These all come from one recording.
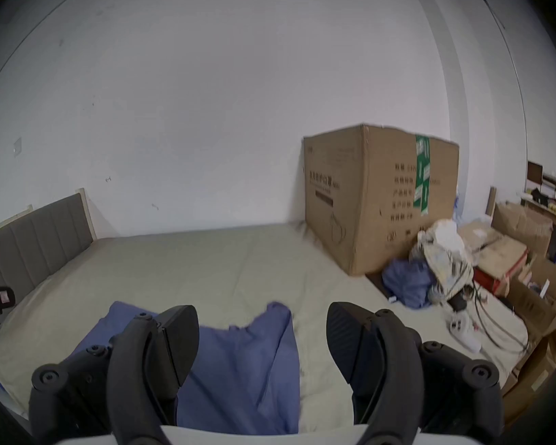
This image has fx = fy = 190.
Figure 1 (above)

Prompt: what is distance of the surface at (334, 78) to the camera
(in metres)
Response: 0.944 meters

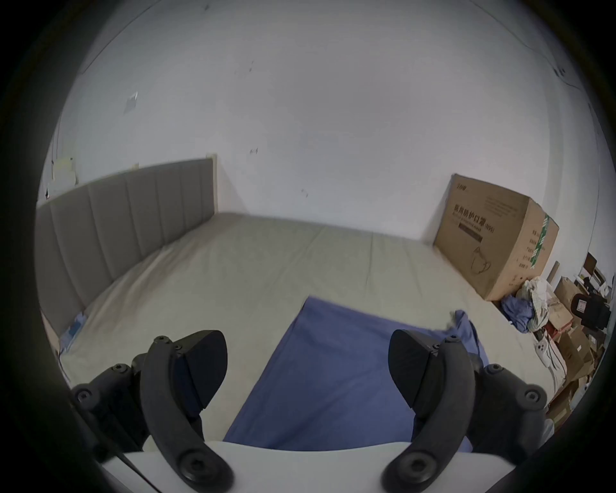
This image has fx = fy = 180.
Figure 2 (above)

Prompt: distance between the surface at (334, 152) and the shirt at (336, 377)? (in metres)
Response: 1.022 meters

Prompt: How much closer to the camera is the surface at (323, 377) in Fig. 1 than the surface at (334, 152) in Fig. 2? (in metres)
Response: 0.625 meters

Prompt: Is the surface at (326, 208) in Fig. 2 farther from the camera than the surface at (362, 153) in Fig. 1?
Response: Yes

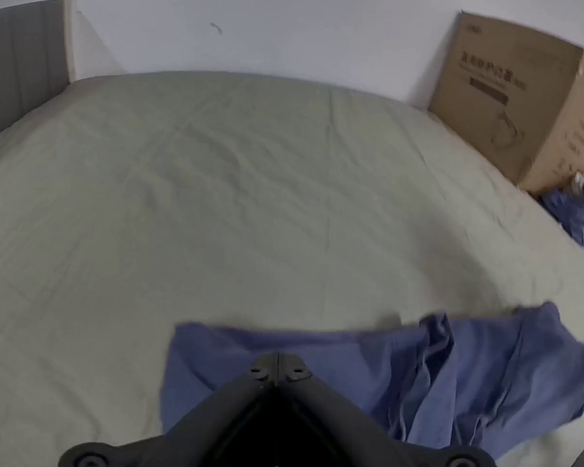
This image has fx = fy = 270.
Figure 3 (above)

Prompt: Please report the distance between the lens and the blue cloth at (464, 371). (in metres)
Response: 0.184 meters

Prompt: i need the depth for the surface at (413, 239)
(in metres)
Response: 0.330 meters

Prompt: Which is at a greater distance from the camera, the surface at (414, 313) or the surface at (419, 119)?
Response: The surface at (419, 119)

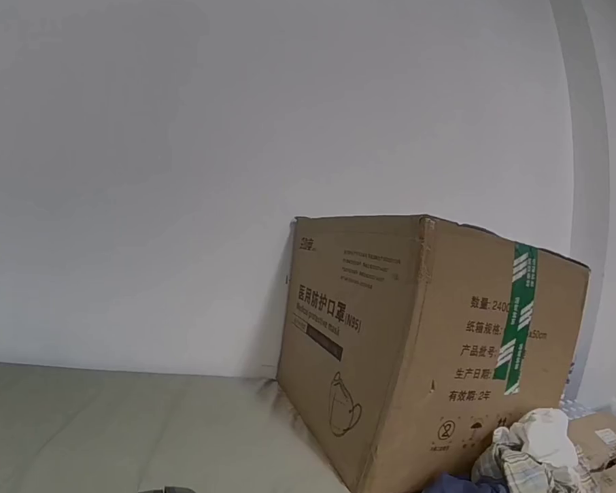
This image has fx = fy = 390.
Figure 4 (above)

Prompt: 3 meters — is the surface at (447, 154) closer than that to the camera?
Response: Yes

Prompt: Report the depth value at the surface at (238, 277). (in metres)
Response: 1.137 meters

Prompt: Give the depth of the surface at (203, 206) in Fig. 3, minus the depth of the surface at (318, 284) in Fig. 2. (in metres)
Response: -0.274 meters

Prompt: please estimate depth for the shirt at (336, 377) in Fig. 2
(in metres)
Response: 0.304 meters

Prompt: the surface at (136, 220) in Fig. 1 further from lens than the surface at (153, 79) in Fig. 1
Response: Yes

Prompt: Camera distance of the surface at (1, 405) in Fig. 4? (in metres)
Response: 0.612 meters

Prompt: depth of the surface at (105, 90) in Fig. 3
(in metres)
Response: 0.611 meters

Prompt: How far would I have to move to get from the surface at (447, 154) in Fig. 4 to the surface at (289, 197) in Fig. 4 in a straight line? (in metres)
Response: 0.644 meters

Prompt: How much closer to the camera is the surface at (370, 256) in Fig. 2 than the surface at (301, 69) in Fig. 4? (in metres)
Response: 0.392 meters

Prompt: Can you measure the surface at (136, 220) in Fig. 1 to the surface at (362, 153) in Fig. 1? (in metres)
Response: 1.301 meters

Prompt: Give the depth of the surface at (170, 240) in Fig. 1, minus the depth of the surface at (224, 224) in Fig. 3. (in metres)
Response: 0.685 meters

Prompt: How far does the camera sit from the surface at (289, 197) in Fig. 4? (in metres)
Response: 1.182 meters

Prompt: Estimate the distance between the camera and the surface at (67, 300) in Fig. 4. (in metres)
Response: 0.948 meters

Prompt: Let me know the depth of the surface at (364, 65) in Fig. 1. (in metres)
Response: 0.923 meters

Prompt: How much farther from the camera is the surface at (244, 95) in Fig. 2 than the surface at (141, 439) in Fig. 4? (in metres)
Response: 0.154 meters

